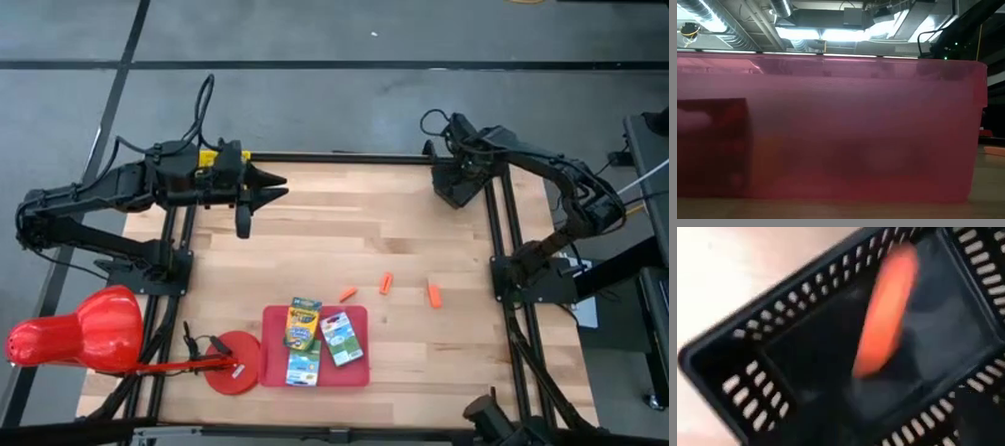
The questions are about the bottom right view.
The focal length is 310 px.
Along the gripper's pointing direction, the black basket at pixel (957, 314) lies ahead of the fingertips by 3.1 in.
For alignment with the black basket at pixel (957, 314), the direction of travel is right.
